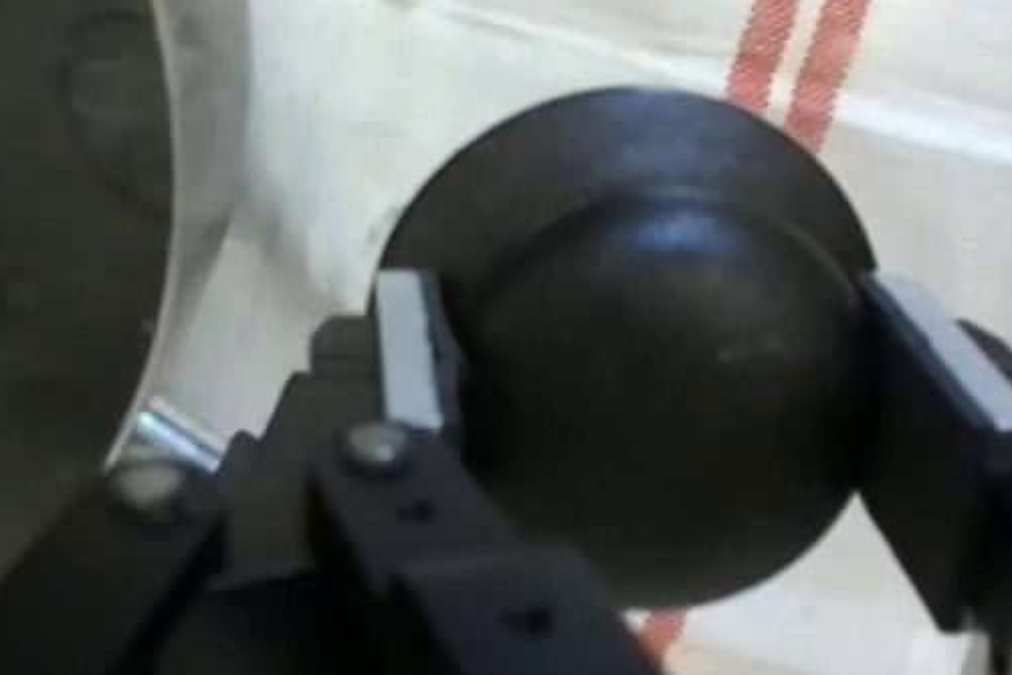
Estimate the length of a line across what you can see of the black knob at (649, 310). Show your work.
True span ≈ 5.9 cm
Edge pixels: (559, 97), (764, 581)
Span in the image = sqrt((764 - 559)^2 + (581 - 97)^2) = 526 px
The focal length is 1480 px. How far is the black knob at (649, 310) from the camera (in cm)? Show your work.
Depth = focal length * true span / span in the image = 1480 * 5.9 / 526 = 16.6 cm
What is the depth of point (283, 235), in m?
0.367
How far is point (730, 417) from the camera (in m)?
0.154
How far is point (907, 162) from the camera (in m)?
0.342
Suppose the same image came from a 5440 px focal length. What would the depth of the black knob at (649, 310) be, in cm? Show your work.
Depth = focal length * true span / span in the image = 5440 * 5.9 / 526 = 61.0 cm
